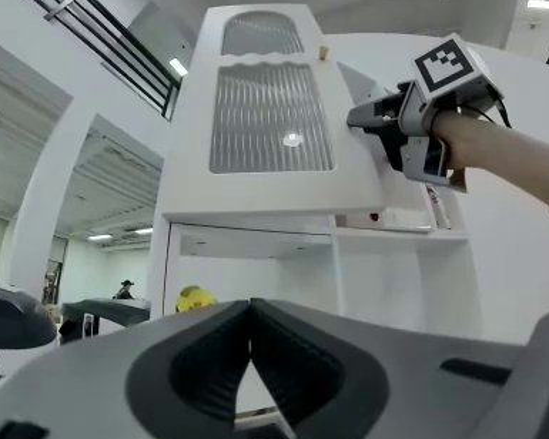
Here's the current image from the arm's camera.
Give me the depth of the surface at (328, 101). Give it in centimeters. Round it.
33

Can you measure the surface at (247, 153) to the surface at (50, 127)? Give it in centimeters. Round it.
260

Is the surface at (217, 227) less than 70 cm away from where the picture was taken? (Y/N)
Y.

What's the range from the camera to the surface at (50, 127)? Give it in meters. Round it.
1.39

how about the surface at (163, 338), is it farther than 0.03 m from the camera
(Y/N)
Y.

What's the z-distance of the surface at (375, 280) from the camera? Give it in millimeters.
913

